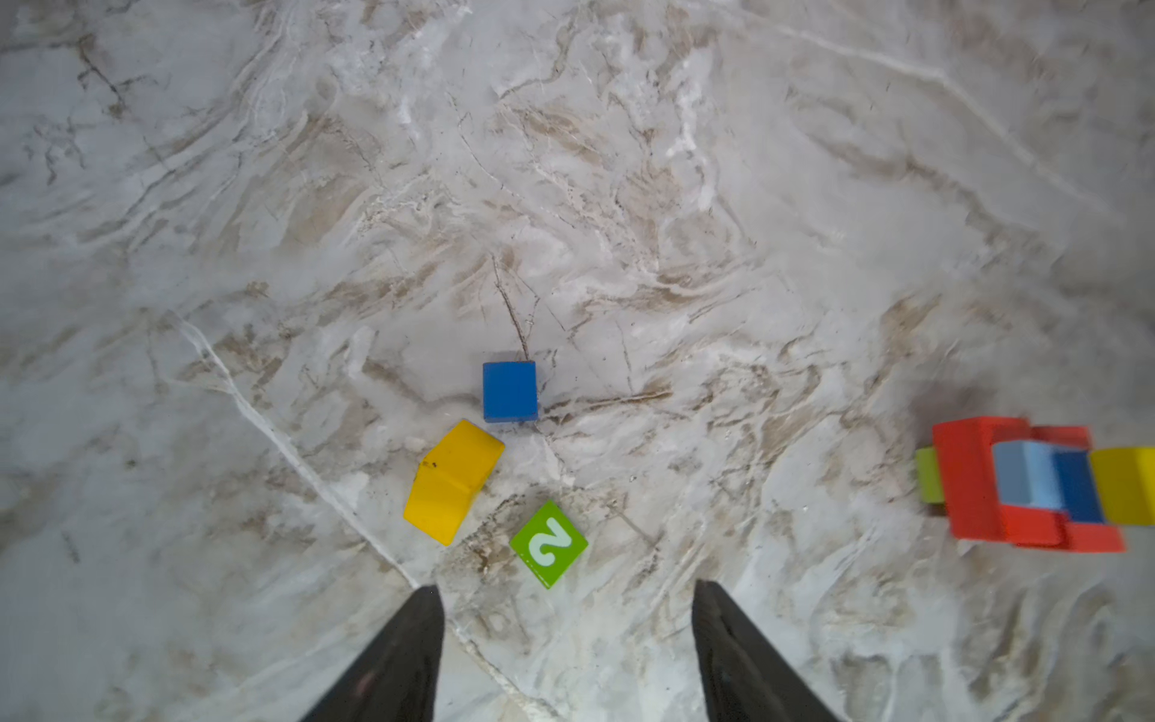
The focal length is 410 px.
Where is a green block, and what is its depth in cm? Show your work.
Pixel: (547, 545)
Opposite edges: (527, 522), (570, 565)
Apparent span = sqrt((570 - 527)^2 + (565 - 522)^2) = 61 px
True span ≈ 2.9 cm
Distance from the camera = focal length * true span / apparent span = 410 * 2.9 / 61 = 19.5 cm
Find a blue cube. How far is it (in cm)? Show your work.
Pixel: (511, 377)
Opposite edges: (509, 362), (510, 421)
Apparent span = sqrt((510 - 509)^2 + (421 - 362)^2) = 59 px
True span ≈ 3.1 cm
Distance from the camera = focal length * true span / apparent span = 410 * 3.1 / 59 = 21.5 cm
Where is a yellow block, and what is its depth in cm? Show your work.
Pixel: (455, 467)
Opposite edges: (421, 463), (475, 494)
Apparent span = sqrt((475 - 421)^2 + (494 - 463)^2) = 62 px
True span ≈ 3.0 cm
Distance from the camera = focal length * true span / apparent span = 410 * 3.0 / 62 = 19.8 cm
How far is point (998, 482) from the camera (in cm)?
20.5
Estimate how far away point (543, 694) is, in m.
0.206
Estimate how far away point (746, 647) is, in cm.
7.1
